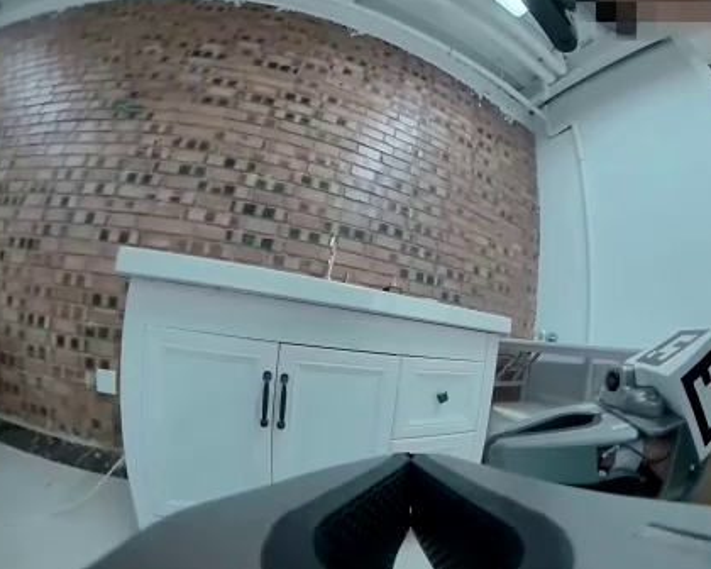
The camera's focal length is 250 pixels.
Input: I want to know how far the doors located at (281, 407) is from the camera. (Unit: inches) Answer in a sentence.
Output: In camera coordinates, the doors located at (281, 407) has a depth of 20.0 inches.
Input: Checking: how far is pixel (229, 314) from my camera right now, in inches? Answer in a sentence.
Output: The estimated depth of pixel (229, 314) from the camera is 21.1 inches.
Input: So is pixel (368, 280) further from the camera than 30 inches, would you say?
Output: Yes
